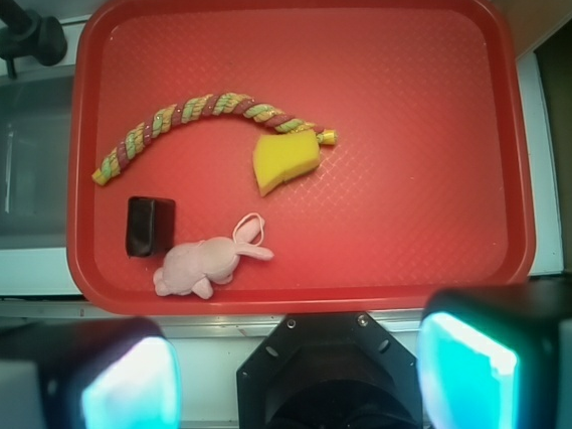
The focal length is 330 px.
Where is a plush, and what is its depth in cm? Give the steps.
Location: (202, 262)
Endpoints: (155, 288), (263, 241)
Span in pixels = √((263 − 155)² + (288 − 241)²) = 118 px
True span ≈ 9.7 cm
Depth = focal length × true span / span in pixels = 330 × 9.7 / 118 = 27.1 cm
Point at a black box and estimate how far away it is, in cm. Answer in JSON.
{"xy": [150, 227], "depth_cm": 25.2}
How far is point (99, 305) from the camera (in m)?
0.272
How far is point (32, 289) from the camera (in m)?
0.297
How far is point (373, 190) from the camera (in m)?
0.298
